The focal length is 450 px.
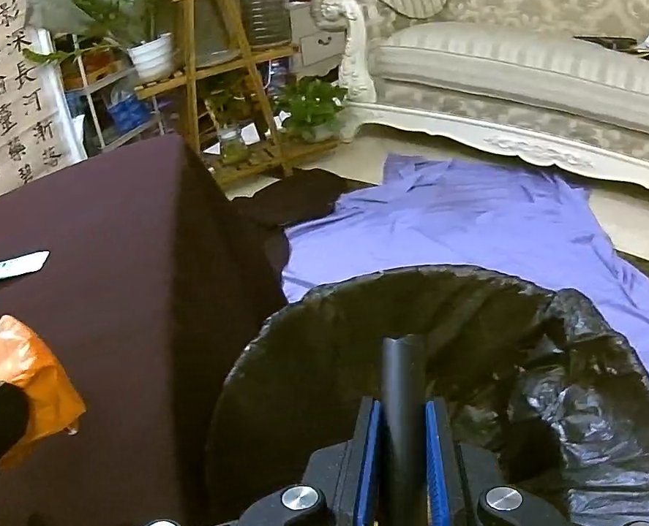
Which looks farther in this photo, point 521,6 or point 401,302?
point 521,6

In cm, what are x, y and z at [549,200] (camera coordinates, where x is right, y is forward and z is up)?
(71.7, 132.0, 21.5)

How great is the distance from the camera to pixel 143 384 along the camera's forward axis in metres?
0.186

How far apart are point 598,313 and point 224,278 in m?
0.276

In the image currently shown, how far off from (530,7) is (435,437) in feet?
6.783

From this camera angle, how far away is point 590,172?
1302mm

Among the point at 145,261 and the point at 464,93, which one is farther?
the point at 464,93

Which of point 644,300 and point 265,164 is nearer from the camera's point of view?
point 644,300

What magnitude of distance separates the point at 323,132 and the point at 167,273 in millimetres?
1440

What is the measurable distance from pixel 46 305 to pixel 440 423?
9.85 inches

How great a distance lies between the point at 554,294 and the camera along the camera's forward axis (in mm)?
277

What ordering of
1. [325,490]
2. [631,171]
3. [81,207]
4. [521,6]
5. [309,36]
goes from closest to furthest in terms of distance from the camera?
1. [325,490]
2. [81,207]
3. [631,171]
4. [521,6]
5. [309,36]

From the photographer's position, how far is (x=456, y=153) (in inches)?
64.60

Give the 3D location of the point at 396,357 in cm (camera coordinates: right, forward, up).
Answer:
(2.0, 12.6, -2.7)

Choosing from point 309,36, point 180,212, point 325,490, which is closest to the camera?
point 325,490

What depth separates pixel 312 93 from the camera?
1.579 m

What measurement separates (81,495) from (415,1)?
1.947 metres

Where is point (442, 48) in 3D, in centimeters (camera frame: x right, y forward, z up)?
(37.2, 138.8, 74.5)

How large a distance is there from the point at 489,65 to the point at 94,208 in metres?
1.342

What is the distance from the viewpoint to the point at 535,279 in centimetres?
106.2

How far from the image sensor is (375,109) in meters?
1.671

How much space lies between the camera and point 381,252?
4.047 feet

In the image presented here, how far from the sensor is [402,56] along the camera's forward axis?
4.849 feet
